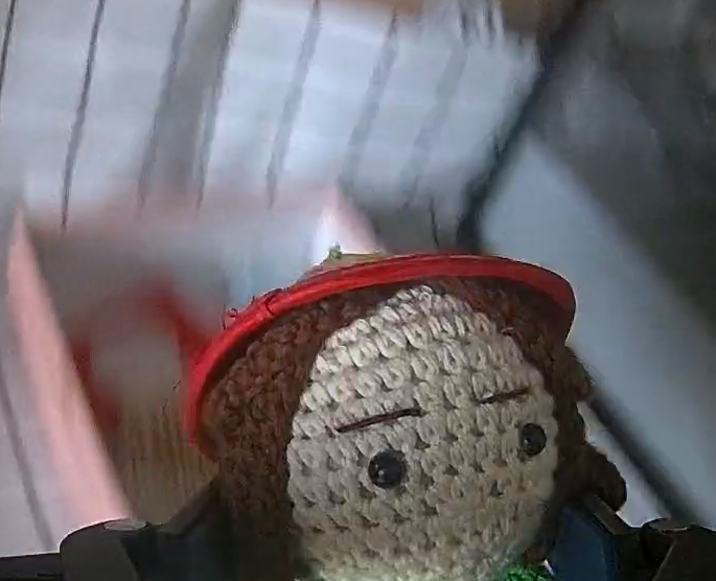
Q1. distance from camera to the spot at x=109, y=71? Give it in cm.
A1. 39.4 centimeters

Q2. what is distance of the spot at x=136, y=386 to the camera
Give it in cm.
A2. 38.1 centimeters

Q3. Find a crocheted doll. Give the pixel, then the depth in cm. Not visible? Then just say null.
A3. x=422, y=447, 11.5 centimeters

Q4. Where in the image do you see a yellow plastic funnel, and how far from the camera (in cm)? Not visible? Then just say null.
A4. null

